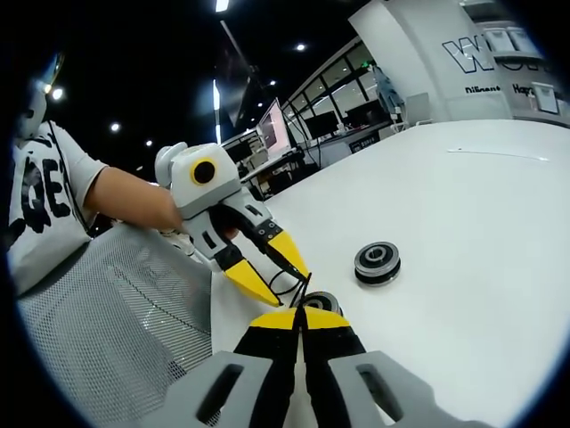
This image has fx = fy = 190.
- Which is farther out, point <280, 91> or point <408, 90>?
= point <280, 91>
- Say how much deeper point <329, 152> sits than point <413, 316>. Use meters. No need to be exact. Digits only.
= 2.1
- I'd like the distance from the camera to point <298, 121>. Use meters. No need to be exact. Digits only.
= 4.5
